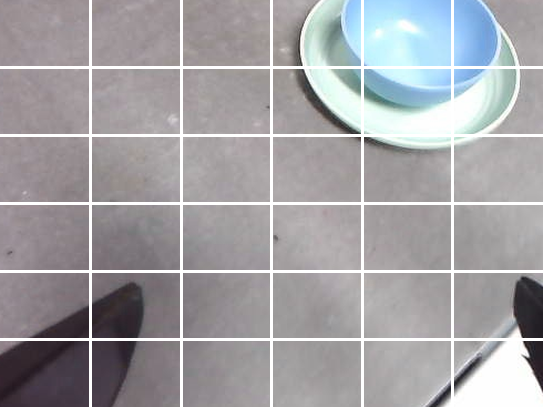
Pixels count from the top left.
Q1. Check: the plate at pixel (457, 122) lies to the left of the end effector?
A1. Nope.

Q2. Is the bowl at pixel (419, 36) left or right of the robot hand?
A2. Looks like right.

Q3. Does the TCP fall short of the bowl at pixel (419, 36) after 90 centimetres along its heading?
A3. Nope.

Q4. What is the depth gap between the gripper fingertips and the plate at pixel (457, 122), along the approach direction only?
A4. 33.0 centimetres in the pointing direction.

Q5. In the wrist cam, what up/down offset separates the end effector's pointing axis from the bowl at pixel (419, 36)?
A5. Looks like 2.5 centimetres up.

